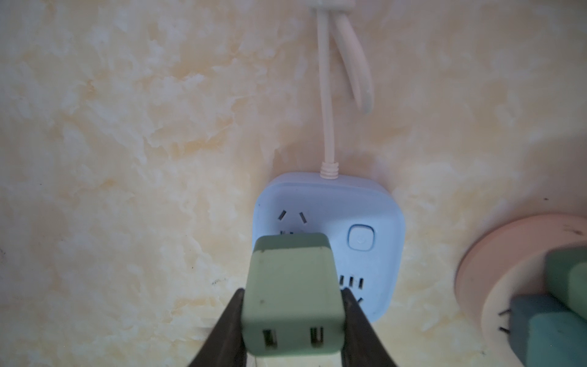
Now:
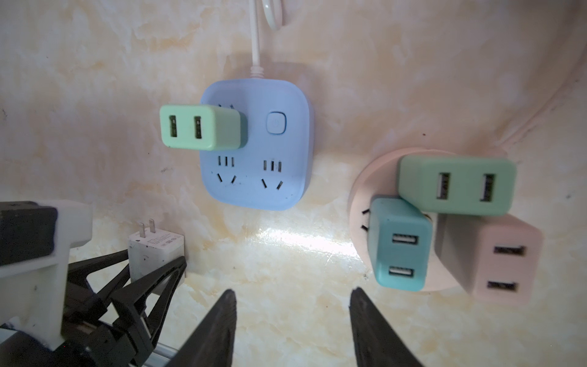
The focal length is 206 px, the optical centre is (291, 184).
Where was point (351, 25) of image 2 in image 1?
[437, 90]
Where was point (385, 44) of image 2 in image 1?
[485, 106]
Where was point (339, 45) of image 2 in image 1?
[423, 116]
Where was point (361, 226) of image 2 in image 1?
[499, 327]
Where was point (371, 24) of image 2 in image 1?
[464, 85]
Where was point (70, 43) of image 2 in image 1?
[66, 165]
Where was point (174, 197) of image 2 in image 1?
hidden
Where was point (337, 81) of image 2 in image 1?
[426, 156]
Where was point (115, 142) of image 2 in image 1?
[148, 261]
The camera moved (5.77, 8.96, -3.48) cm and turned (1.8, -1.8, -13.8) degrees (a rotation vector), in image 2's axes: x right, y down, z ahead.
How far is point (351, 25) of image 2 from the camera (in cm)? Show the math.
In image 1: (437, 90)
Lens distortion: small, but non-square pixels can throw off triangulation
Depth ≈ 16.0 cm
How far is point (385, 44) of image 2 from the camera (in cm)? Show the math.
In image 1: (485, 106)
Lens distortion: small, but non-square pixels can throw off triangulation
Depth ≈ 15.7 cm
